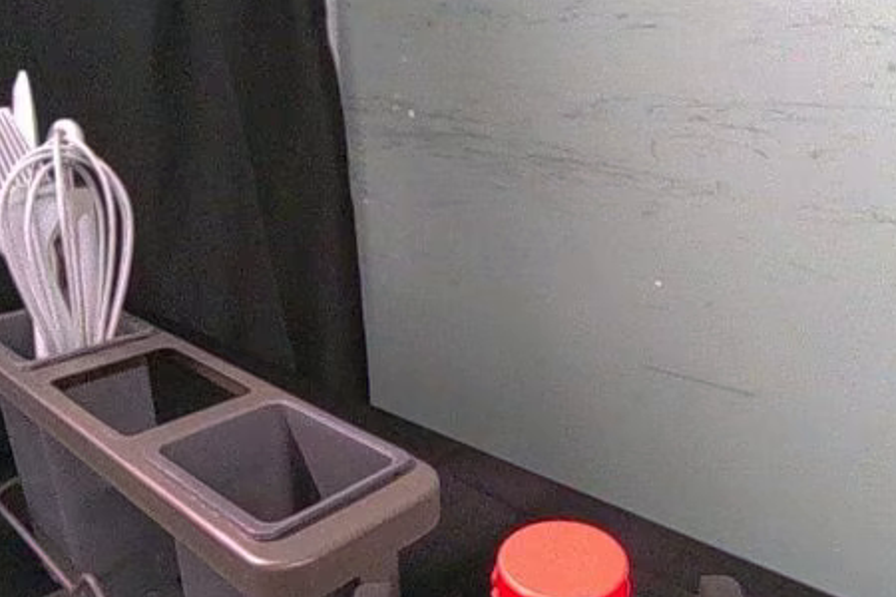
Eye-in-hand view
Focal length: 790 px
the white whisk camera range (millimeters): 295
